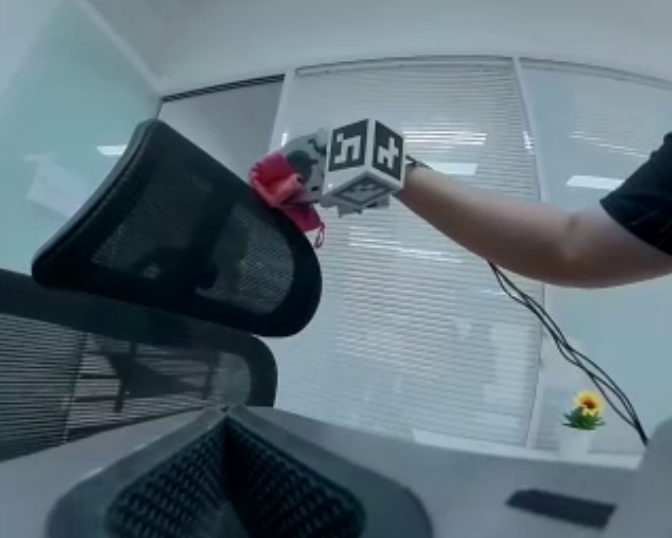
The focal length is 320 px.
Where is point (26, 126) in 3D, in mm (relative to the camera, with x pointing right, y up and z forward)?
(-1309, 641, 874)

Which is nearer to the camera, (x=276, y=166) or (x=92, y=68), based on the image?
(x=276, y=166)

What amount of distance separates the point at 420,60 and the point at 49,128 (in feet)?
5.966

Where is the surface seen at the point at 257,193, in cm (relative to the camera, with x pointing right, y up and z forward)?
(-9.4, 9.4, 38.4)

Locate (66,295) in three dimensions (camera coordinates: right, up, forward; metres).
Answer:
(-0.233, -0.029, 0.216)

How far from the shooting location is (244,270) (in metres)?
0.378

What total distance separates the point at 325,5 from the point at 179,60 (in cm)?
103.2

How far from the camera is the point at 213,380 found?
1.389 ft

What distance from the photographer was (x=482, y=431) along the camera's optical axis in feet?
3.562

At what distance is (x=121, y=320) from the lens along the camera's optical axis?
0.910ft

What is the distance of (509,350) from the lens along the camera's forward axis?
44.65 inches

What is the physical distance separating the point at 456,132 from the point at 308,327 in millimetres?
1015

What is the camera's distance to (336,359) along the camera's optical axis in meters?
1.208

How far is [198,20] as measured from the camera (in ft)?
5.912

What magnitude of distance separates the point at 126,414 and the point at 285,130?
145.5cm

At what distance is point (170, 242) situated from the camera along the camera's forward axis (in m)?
0.270

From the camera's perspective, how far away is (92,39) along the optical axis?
1.112 meters

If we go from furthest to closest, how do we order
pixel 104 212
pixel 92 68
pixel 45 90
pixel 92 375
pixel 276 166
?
pixel 92 68 > pixel 45 90 > pixel 276 166 > pixel 92 375 > pixel 104 212

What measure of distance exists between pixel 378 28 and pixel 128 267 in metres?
1.872

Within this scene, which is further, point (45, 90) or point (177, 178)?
point (45, 90)

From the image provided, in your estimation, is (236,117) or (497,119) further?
(236,117)

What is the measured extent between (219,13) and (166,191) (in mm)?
2414

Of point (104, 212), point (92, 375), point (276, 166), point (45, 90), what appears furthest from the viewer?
point (45, 90)
